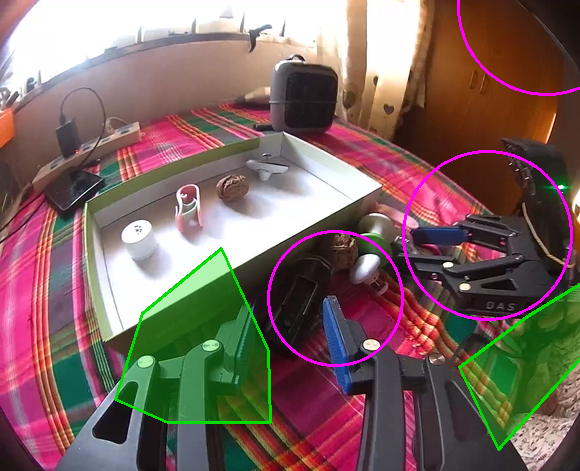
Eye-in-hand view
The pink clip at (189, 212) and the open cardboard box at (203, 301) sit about 9.0 centimeters from each other.
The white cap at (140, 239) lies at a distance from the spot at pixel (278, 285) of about 10.7 centimeters.
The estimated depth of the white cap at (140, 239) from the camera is 13.7 centimeters.
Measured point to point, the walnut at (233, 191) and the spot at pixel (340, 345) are 15.7 centimeters apart.
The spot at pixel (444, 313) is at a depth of 14.6 centimeters.
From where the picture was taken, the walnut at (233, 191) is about 18.9 centimeters away.
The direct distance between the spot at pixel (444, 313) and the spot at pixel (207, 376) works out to 17.7 centimeters.
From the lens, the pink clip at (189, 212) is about 16.9 centimeters away.
